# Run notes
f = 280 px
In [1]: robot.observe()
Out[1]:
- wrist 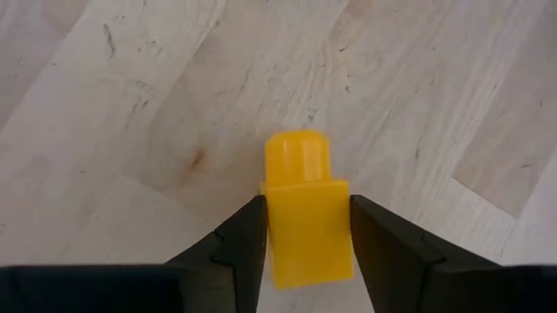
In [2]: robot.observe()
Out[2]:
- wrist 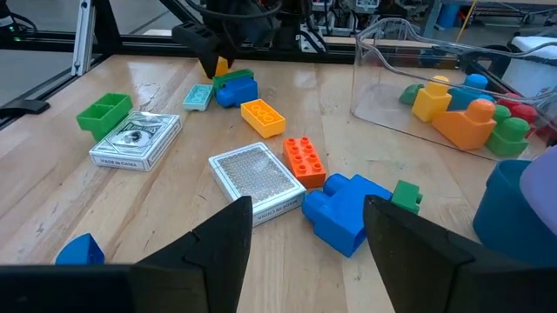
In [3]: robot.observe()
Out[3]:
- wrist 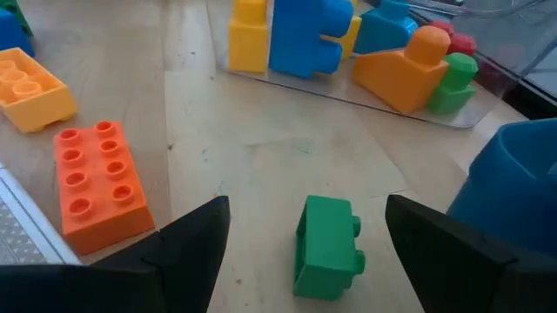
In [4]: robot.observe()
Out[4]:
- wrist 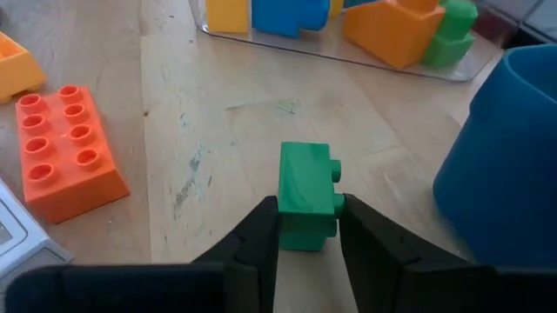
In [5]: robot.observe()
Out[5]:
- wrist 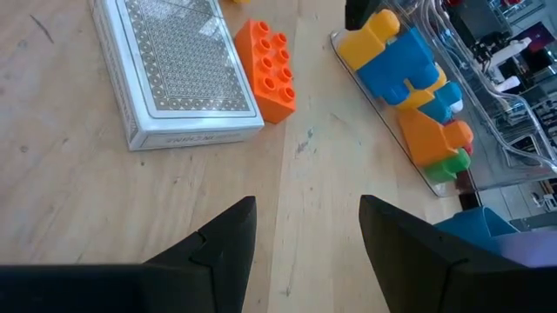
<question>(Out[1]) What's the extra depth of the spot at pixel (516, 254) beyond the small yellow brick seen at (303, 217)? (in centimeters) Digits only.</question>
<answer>5.0</answer>
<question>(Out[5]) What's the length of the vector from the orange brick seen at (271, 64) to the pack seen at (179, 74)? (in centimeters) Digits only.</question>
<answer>6.3</answer>
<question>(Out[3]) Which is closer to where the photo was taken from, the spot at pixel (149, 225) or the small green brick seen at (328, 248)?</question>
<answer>small green brick seen at (328, 248)</answer>
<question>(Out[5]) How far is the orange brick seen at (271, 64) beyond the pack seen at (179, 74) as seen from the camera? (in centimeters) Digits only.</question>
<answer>4.3</answer>
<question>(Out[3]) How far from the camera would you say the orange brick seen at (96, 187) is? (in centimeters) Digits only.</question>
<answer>12.4</answer>
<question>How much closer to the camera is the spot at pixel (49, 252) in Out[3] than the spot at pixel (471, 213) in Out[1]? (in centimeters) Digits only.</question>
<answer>4.3</answer>
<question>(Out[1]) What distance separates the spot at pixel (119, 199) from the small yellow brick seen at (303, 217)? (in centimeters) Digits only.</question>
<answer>8.0</answer>
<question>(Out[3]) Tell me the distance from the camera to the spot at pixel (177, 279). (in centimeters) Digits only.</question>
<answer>6.5</answer>
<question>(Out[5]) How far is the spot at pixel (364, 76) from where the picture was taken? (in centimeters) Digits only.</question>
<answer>30.7</answer>
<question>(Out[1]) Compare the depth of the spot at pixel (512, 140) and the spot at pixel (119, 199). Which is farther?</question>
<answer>spot at pixel (512, 140)</answer>
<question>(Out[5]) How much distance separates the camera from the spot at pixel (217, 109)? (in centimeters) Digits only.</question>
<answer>13.8</answer>
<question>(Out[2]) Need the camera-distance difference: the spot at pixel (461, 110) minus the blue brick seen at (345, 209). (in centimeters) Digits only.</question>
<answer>13.3</answer>
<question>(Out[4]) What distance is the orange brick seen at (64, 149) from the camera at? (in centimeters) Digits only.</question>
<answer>12.0</answer>
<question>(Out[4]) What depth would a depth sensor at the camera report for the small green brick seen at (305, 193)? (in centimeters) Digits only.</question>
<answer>10.1</answer>
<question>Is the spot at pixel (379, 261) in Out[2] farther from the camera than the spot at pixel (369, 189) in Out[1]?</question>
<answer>no</answer>
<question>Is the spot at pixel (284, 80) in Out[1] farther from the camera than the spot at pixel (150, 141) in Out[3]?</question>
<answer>no</answer>
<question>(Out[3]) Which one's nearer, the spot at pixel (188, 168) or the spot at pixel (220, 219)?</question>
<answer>spot at pixel (220, 219)</answer>
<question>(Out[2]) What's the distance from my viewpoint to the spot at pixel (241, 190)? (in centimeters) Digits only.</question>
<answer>26.5</answer>
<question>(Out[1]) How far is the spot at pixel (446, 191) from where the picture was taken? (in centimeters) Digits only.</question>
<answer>14.5</answer>
